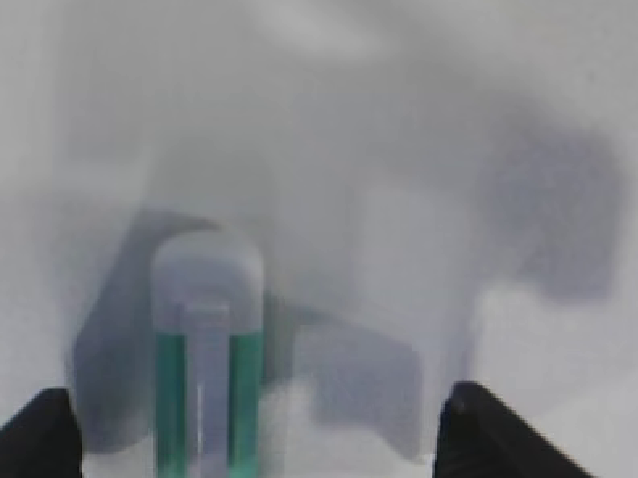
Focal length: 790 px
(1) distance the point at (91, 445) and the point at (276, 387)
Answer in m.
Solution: About 0.031 m apart.
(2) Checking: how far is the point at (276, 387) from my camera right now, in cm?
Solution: Estimated at 12.4 cm.
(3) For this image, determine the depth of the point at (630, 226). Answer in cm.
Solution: Around 12.0 cm.
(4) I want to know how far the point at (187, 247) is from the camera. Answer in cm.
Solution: The point at (187, 247) sits about 10.9 cm away.
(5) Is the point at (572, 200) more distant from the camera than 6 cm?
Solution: Yes
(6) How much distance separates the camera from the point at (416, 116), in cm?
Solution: 11.2 cm, roughly.
